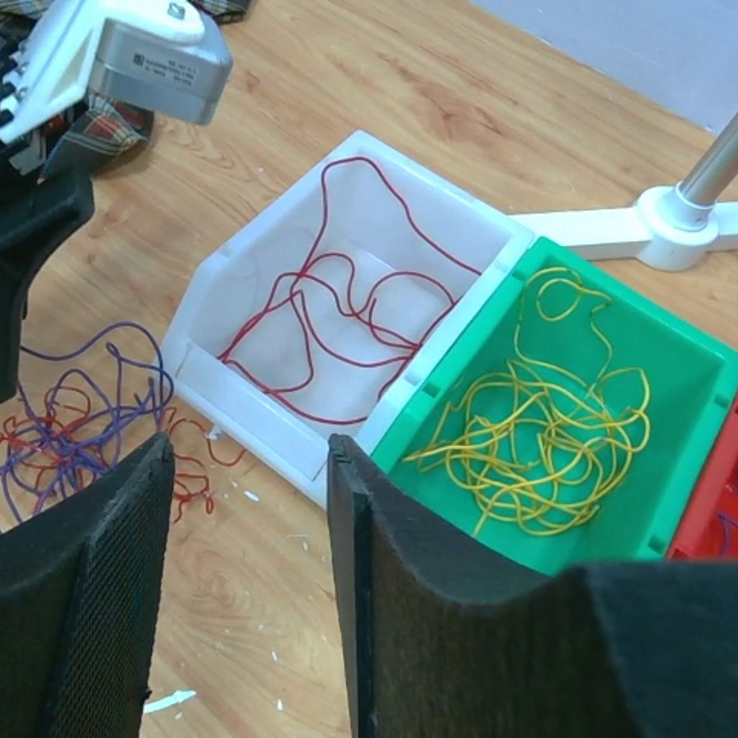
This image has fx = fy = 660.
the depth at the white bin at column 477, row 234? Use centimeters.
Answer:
36
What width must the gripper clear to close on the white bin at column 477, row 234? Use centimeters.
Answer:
12
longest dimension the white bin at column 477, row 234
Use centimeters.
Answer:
18
